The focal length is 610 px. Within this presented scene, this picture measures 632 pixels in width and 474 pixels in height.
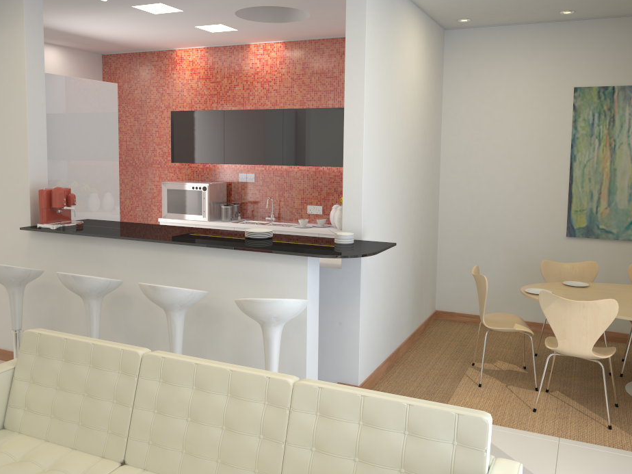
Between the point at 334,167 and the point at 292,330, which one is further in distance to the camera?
the point at 334,167

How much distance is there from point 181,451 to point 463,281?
15.2 feet

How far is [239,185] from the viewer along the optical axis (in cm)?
775

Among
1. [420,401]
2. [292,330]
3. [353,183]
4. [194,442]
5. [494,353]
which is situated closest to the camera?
[420,401]

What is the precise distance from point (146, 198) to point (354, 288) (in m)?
4.76

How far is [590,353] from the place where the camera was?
168 inches

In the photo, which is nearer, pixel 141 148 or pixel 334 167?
pixel 334 167

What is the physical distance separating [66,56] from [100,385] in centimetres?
628

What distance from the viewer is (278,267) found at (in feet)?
13.4

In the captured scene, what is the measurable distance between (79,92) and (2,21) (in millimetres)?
897

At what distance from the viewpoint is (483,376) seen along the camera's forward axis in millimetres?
5169

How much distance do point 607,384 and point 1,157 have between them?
538 cm

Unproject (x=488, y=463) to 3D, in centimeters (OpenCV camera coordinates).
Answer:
(61, 80, 219)

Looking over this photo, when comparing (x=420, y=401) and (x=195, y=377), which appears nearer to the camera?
(x=420, y=401)

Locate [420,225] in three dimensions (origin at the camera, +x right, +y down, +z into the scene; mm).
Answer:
(1036, -117, 6028)

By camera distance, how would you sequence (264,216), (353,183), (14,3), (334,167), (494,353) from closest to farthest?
(353,183), (14,3), (494,353), (334,167), (264,216)

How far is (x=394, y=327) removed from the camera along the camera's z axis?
17.8 feet

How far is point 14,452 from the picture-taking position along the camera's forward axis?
9.41ft

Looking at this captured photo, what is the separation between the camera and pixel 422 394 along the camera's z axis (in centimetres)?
477

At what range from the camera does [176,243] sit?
14.1 feet

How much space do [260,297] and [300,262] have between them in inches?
15.9

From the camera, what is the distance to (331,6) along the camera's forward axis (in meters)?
5.50

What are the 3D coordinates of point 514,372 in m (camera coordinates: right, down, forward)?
(1.70, 1.16, 5.27)
